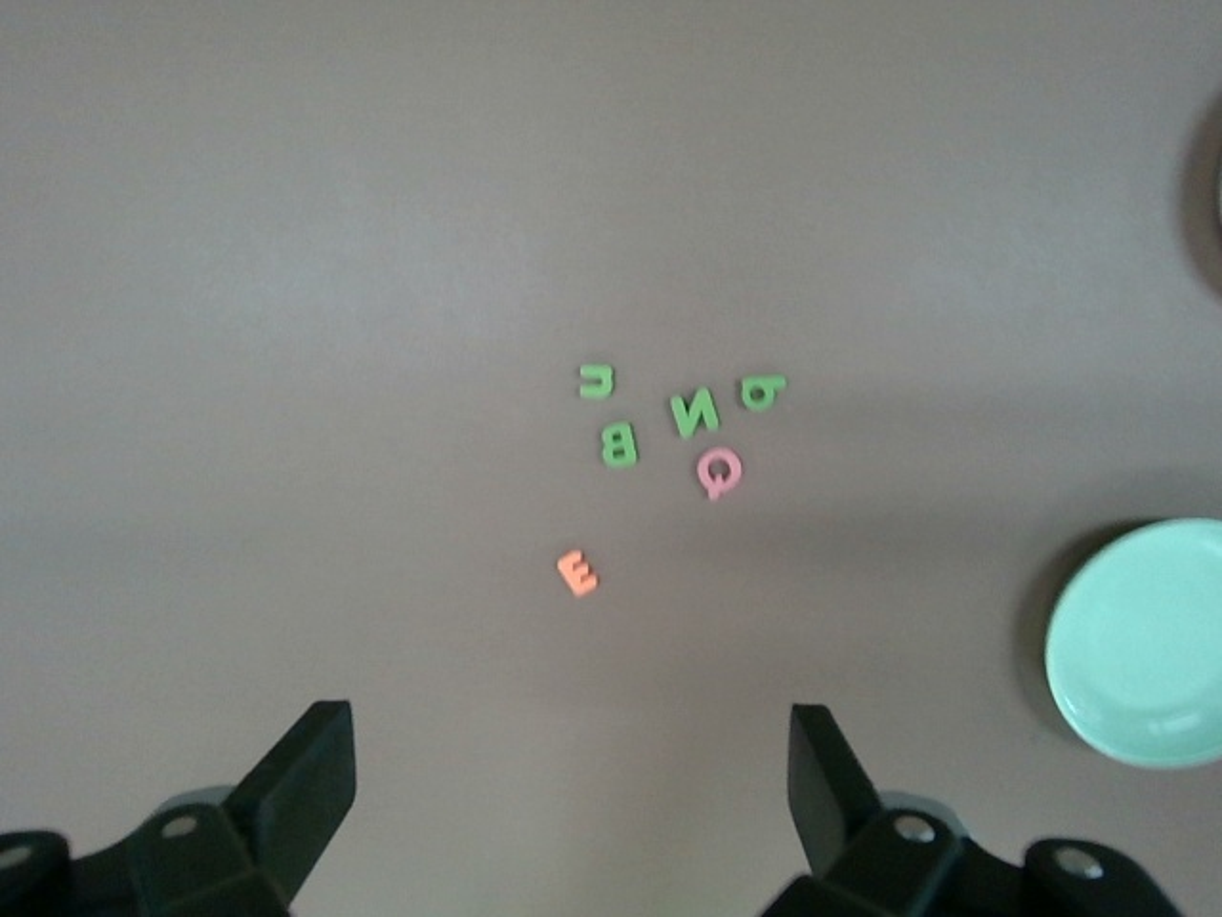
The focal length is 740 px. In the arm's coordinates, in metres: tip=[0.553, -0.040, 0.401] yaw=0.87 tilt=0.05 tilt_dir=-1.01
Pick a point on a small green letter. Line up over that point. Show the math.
Small green letter: at (701, 411)
Spot straight below the gripper: (613, 472)
Gap right in the image ≈ 0.066 m
Gap up in the image ≈ 0.047 m
Image right, in the arm's axes = (cos(yaw), sin(yaw)) = (cos(0.87), sin(0.87)) = (0.645, 0.764)
Image up, in the arm's axes = (-sin(yaw), cos(yaw)) = (-0.764, 0.645)
Move = gap right · image right + gap up · image up = 0.066 · (0.645, 0.764) + 0.047 · (-0.764, 0.645) = (0.007, 0.081) m
New position = tip + move = (0.553, -0.040) + (0.007, 0.081) = (0.560, 0.041) m
Distance to move = √(0.007² + 0.081²) = 0.081 m
Lined up before moving (within 0.02 m)? 0.081 ≥ 0.02, so no
